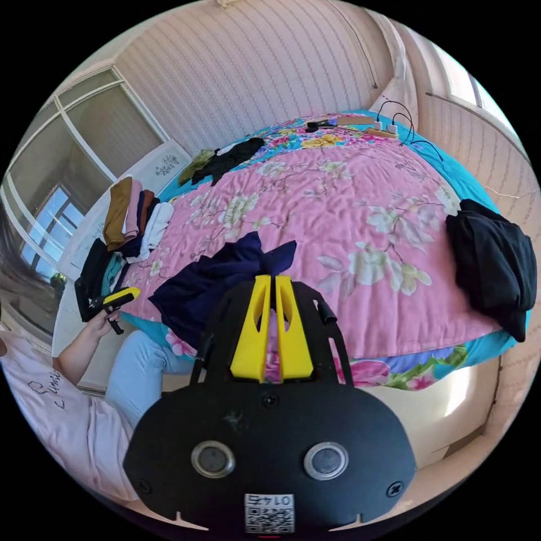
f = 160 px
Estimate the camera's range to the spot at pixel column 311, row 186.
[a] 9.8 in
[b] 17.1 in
b
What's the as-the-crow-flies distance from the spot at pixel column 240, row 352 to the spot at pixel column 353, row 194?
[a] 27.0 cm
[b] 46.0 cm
b
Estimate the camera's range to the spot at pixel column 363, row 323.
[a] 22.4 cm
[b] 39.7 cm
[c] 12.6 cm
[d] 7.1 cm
a
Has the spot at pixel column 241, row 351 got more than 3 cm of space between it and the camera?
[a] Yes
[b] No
a
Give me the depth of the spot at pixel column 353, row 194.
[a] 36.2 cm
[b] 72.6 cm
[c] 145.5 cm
a
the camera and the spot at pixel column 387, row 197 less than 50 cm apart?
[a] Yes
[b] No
a
